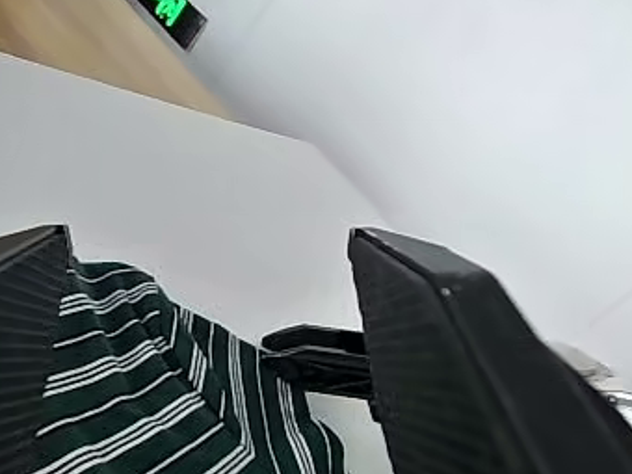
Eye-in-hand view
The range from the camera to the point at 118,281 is 32.1 centimetres.
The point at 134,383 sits 27.6 centimetres from the camera.
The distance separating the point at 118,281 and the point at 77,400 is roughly 9.0 centimetres.
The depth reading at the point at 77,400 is 24.5 centimetres.
